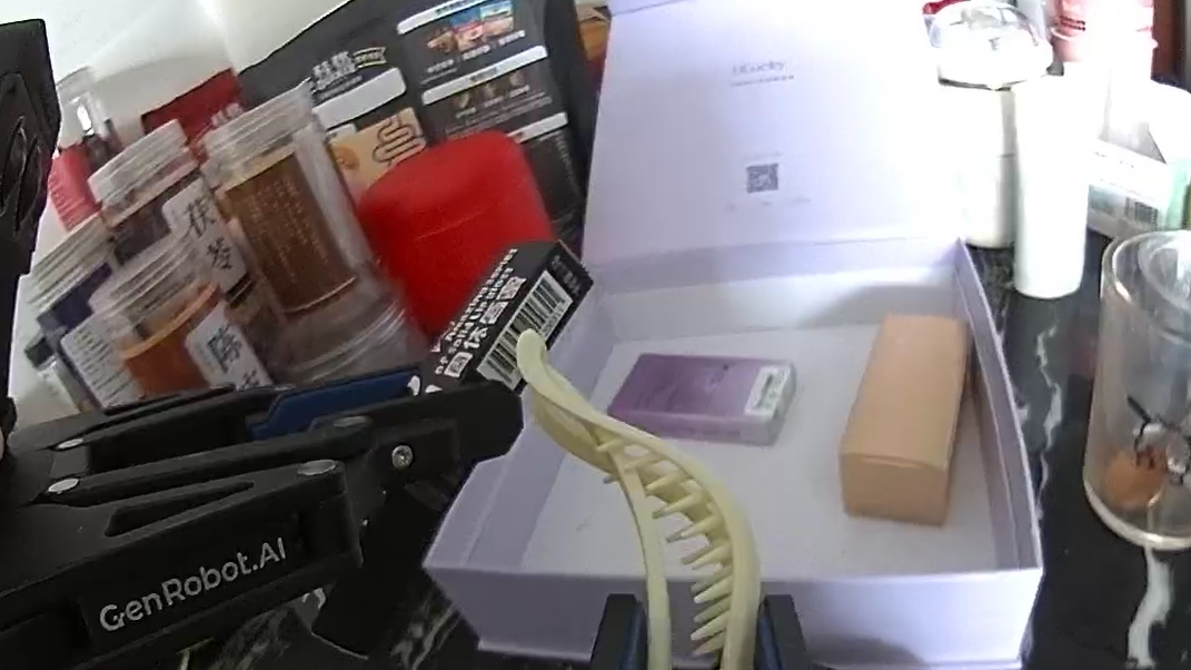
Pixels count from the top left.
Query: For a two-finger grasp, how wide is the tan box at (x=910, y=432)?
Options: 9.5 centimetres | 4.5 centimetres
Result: 4.5 centimetres
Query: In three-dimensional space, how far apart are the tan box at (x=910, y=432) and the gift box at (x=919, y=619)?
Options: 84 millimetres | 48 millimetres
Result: 84 millimetres
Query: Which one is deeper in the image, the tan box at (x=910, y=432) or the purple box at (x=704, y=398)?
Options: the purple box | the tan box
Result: the purple box
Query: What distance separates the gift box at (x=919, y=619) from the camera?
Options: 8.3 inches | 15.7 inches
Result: 8.3 inches
